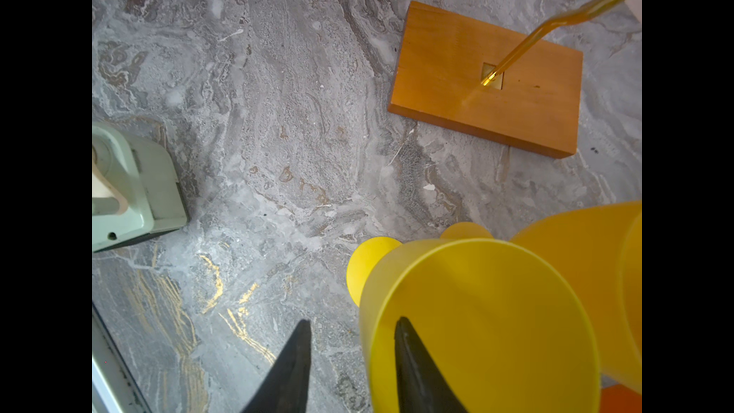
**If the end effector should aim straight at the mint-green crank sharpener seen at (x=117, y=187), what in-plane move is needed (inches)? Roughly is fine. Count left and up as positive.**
(7, 1)

